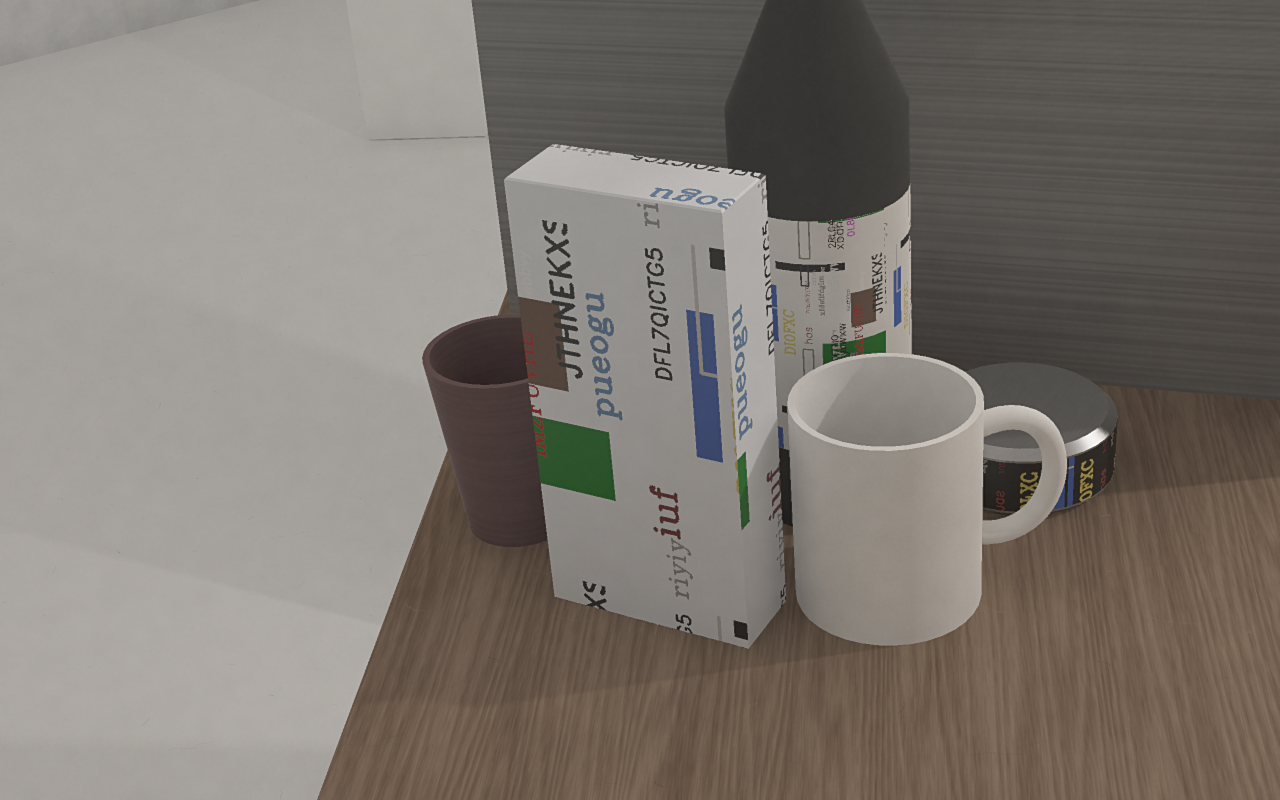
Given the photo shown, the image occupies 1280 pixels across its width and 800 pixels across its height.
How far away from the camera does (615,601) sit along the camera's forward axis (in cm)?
80.6

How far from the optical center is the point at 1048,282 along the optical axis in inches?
36.40

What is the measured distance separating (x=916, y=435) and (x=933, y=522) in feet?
0.22

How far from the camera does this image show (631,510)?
0.78 metres

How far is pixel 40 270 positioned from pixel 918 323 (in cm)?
225.6

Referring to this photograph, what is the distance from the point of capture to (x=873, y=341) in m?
0.81

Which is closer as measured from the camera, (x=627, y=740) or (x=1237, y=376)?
(x=627, y=740)

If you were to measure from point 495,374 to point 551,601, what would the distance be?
0.11 meters

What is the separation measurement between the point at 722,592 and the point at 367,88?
8.527 feet

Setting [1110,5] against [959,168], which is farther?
[959,168]

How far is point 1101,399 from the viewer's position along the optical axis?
0.86m

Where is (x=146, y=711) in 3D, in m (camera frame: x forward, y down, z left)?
(1.978, 0.320, 0.507)

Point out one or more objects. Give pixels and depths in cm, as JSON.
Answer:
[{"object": "mug", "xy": [900, 503], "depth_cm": 74.3}, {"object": "cup", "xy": [489, 427], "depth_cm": 82.0}]

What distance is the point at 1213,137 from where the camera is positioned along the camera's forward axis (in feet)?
2.83

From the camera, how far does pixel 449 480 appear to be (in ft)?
3.00

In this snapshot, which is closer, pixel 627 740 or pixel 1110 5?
pixel 627 740

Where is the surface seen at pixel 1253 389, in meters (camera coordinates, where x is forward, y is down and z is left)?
(0.919, -0.005, -0.293)

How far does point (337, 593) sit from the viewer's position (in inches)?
84.05
